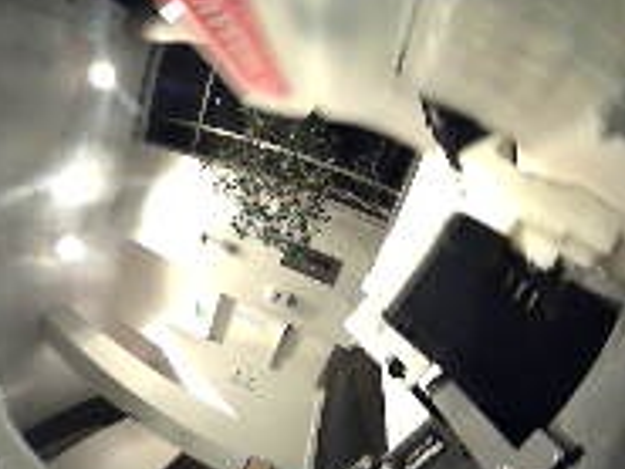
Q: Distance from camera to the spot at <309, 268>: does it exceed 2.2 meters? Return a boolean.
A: true
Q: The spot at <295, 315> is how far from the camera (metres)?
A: approx. 3.36 meters
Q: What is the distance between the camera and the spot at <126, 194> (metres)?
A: approx. 3.55 meters
